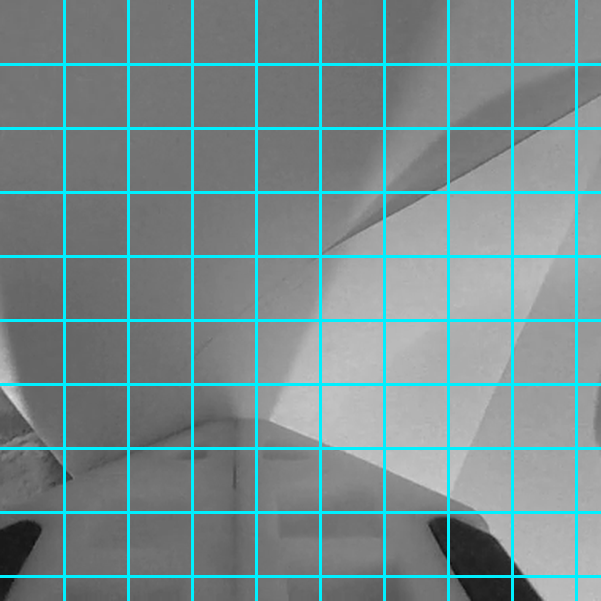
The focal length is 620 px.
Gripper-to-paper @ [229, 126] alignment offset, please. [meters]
0.000 left / 0.049 up
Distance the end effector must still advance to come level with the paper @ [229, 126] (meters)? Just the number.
0.007
